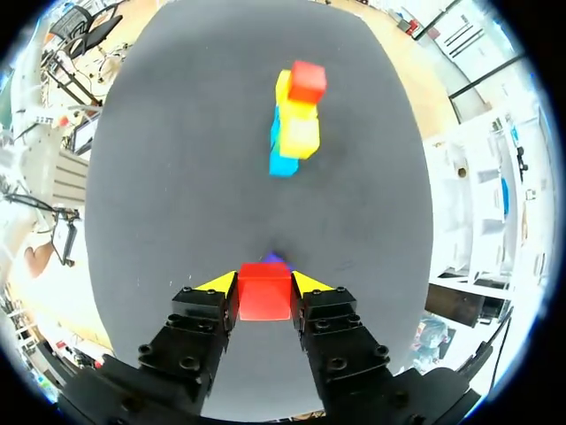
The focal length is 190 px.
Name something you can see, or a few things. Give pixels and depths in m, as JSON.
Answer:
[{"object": "red cube", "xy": [265, 298], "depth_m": 0.100}]

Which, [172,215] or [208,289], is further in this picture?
[172,215]

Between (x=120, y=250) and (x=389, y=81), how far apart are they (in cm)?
62.9

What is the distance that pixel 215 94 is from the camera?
24.1cm

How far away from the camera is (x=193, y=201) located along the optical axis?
227 mm

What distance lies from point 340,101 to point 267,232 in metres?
0.251

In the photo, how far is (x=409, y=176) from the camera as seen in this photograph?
284 millimetres

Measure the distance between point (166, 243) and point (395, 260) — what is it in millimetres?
364

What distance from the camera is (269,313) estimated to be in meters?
0.102

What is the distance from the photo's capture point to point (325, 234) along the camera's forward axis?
9.85 inches

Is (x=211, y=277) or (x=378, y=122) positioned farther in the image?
(x=378, y=122)

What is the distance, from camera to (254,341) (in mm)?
223

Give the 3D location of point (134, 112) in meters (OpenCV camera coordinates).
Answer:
(-0.227, -0.157, 0.220)

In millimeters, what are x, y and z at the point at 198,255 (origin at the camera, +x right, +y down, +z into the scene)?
(-94, 63, 223)

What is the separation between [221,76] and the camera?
9.64 inches

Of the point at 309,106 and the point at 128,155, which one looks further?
the point at 128,155

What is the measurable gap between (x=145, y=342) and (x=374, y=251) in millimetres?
408

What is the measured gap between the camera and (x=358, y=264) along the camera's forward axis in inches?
10.05
